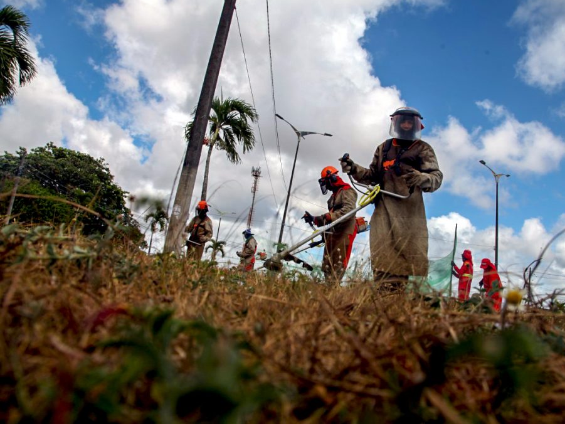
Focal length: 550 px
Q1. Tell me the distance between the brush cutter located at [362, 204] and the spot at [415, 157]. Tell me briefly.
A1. I'd say 0.64 metres.

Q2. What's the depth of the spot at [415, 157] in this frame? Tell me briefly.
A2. Roughly 5.03 metres from the viewpoint.

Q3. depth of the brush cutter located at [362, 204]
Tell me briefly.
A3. Its depth is about 5.05 metres.

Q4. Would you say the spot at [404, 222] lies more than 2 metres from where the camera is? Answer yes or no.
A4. yes

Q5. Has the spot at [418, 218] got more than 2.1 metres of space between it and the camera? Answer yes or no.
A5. yes

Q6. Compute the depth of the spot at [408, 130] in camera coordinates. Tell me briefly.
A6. Roughly 5.17 metres from the viewpoint.

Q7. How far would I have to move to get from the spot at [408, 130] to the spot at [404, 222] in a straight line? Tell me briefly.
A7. Straight line: 0.89 metres.

